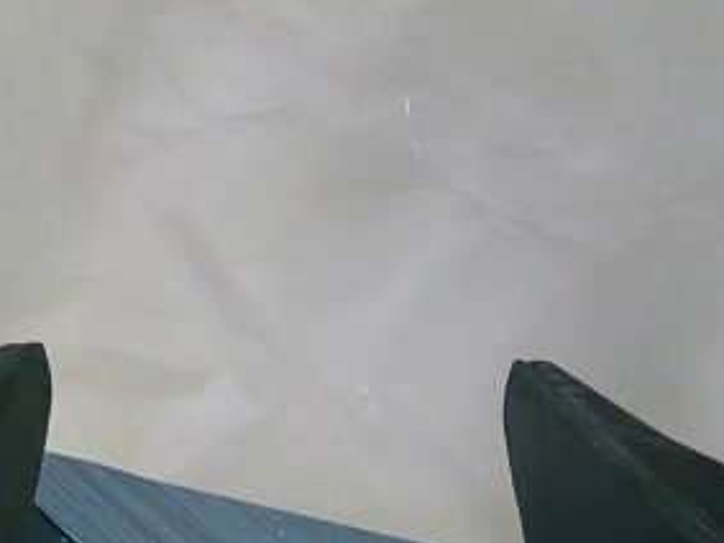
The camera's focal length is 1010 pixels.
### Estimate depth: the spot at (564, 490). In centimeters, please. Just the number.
12.2

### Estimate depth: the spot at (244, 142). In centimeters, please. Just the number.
37.9

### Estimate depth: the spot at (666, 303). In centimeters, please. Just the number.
31.0

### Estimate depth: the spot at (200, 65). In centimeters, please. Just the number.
39.1

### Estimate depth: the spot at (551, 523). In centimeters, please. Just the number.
12.7

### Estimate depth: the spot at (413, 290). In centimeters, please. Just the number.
34.4

